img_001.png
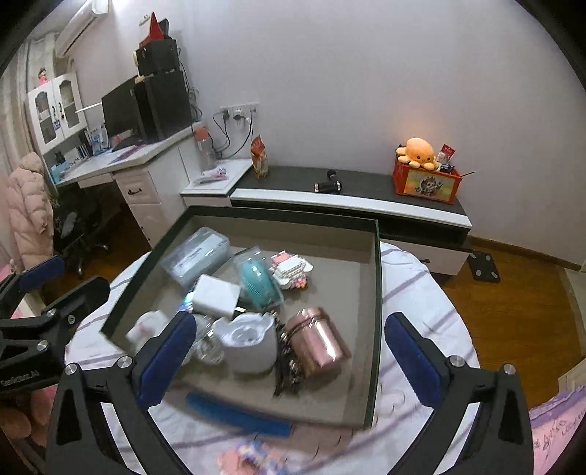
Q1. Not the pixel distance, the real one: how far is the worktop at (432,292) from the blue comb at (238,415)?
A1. 0.262m

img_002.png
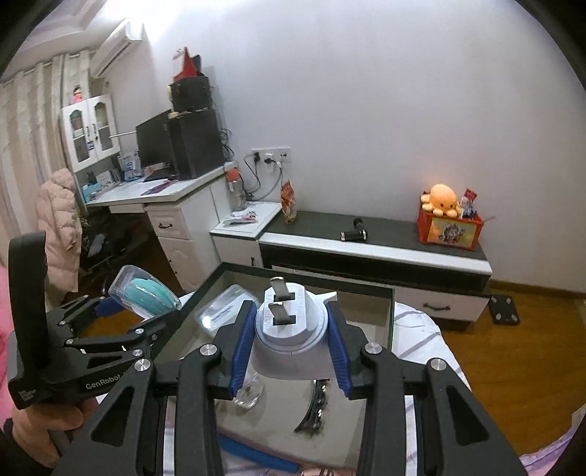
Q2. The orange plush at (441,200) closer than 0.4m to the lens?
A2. no

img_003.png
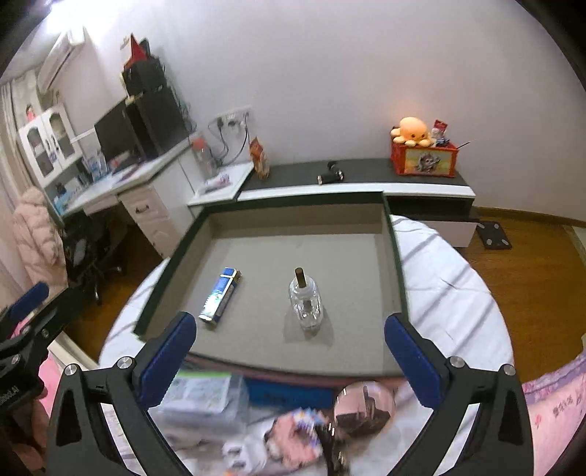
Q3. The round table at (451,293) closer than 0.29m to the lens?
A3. yes

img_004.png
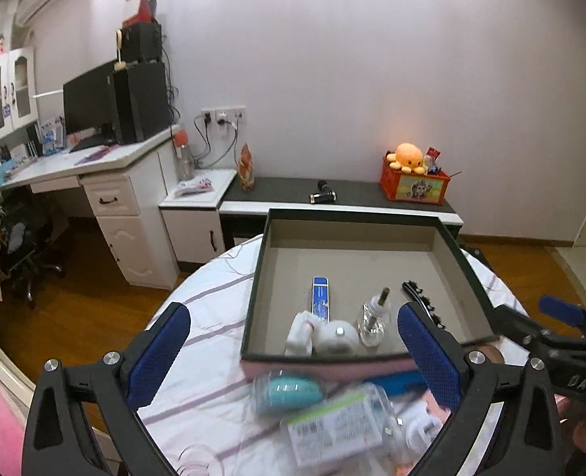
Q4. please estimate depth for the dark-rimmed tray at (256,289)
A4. 0.268m

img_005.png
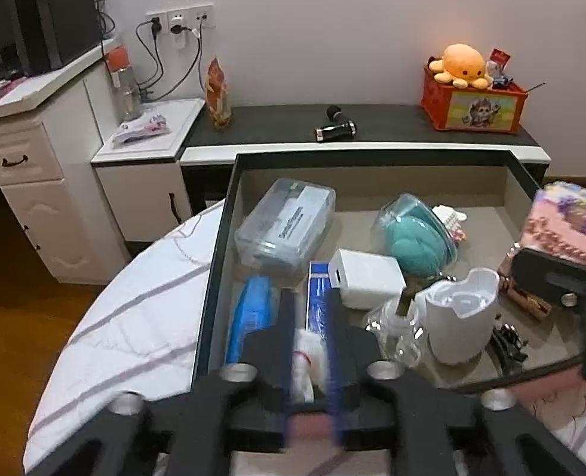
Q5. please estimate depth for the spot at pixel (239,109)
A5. 1.251m

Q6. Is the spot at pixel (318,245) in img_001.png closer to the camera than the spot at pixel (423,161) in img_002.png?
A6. yes

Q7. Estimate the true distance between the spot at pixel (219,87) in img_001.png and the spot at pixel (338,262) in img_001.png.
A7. 1.240m

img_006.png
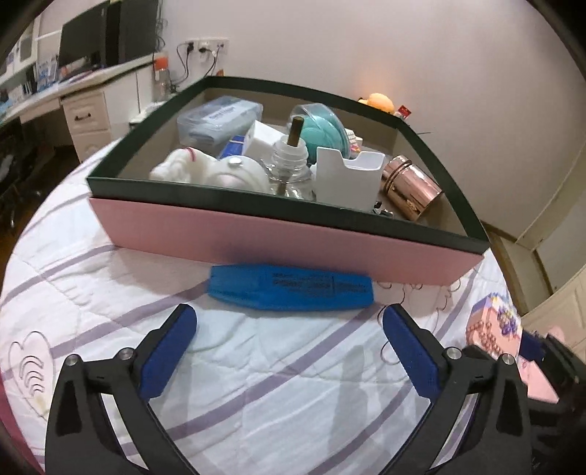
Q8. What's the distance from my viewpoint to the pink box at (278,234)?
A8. 0.110m

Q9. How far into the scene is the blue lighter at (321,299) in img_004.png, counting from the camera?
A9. 0.289m

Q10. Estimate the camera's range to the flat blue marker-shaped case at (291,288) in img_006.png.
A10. 0.122m

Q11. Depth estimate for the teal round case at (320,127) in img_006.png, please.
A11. 0.187m

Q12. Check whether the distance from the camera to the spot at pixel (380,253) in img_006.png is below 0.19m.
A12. yes

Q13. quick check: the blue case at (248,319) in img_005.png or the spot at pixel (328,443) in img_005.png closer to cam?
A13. the spot at pixel (328,443) in img_005.png

